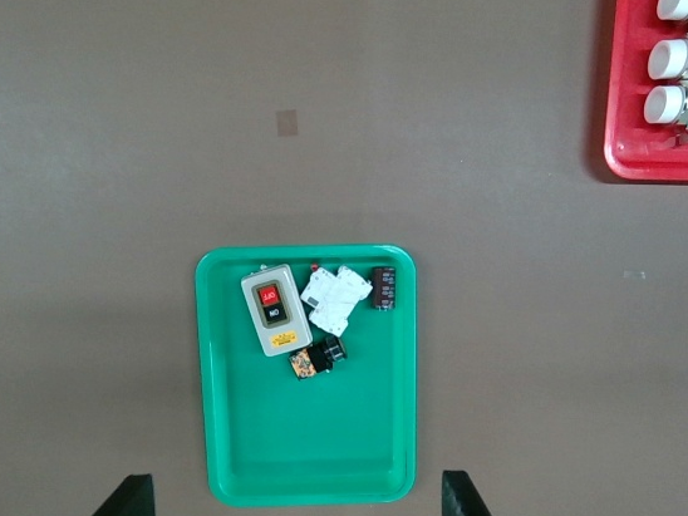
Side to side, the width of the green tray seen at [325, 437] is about 26.5 cm.
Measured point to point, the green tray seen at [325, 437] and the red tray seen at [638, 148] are 53.0 cm apart.
